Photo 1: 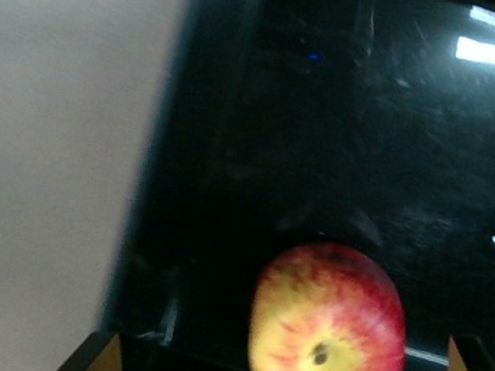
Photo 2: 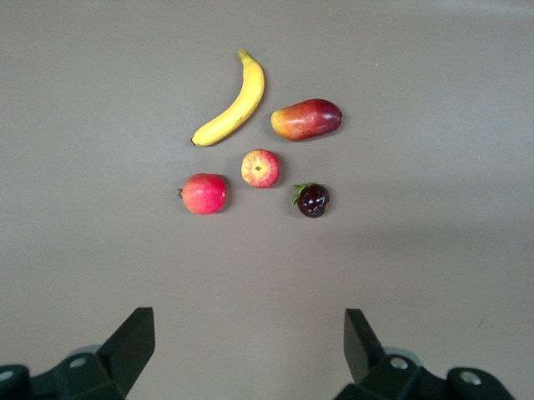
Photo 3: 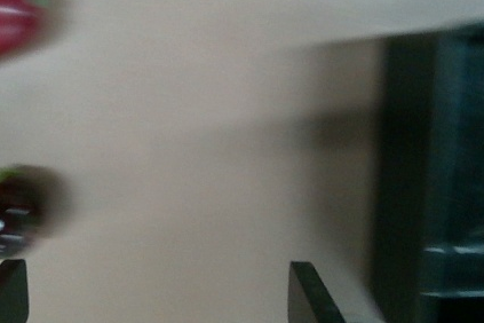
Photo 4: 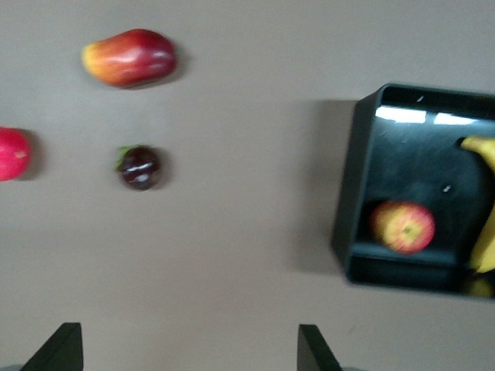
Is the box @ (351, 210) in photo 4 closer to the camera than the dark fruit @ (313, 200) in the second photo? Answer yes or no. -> yes
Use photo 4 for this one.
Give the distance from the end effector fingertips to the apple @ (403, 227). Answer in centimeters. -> about 39.8 cm
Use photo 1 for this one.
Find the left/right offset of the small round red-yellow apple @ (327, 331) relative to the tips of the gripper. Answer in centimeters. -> right 1.3 cm
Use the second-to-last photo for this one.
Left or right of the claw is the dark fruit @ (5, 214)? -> left
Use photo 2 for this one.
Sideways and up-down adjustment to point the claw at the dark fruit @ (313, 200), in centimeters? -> right 8.7 cm / up 3.2 cm
